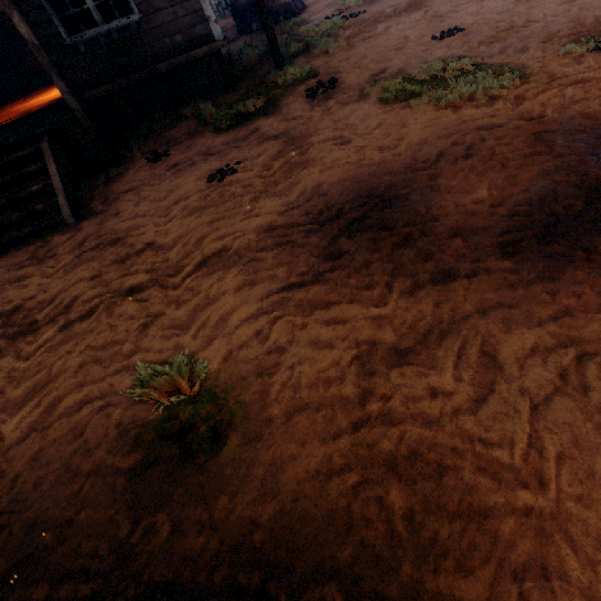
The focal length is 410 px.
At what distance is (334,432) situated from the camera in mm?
2356

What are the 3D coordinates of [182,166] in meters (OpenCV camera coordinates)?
(-1.81, -2.09, 6.28)

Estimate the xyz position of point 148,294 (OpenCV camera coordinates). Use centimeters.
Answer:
(-141, -7, 394)

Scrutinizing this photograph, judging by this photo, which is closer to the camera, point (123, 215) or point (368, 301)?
point (368, 301)

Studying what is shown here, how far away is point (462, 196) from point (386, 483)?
2.61m

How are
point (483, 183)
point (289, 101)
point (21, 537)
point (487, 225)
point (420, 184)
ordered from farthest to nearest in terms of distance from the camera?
point (289, 101) → point (420, 184) → point (483, 183) → point (487, 225) → point (21, 537)

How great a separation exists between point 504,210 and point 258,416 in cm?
252

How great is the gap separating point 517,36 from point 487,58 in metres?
1.00

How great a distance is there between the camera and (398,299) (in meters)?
2.90

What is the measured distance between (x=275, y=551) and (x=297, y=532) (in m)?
0.12

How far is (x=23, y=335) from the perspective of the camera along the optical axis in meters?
4.14

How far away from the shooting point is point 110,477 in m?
2.65

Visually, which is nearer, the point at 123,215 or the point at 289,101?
the point at 123,215

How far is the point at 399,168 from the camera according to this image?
4.26 metres

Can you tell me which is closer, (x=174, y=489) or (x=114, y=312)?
(x=174, y=489)

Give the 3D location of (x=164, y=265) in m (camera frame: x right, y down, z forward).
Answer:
(-1.39, -0.38, 4.30)

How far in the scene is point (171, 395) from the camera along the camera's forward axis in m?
2.95

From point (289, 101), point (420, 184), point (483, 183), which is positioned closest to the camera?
point (483, 183)

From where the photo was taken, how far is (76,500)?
2.62 metres

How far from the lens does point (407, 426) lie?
2.22m

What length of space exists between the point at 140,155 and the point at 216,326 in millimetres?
5431

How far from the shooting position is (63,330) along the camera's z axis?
4.01 metres

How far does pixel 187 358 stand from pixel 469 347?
1.96 meters
